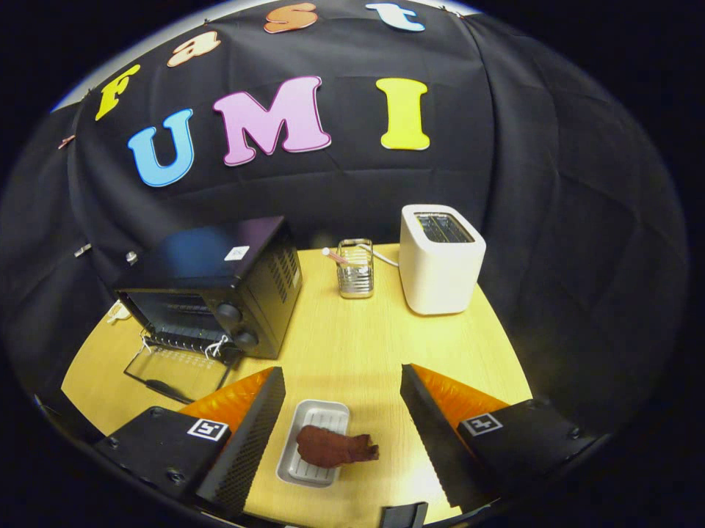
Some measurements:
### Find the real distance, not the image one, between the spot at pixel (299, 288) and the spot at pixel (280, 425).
0.33 metres

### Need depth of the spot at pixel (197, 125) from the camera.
0.54 metres

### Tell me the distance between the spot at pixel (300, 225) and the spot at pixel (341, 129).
0.39 metres

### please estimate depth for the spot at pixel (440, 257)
0.35 metres

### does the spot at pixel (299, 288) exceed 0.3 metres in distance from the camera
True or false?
True

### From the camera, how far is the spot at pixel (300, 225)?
0.80 metres

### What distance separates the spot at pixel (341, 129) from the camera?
0.63 metres

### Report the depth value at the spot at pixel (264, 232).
0.39 metres

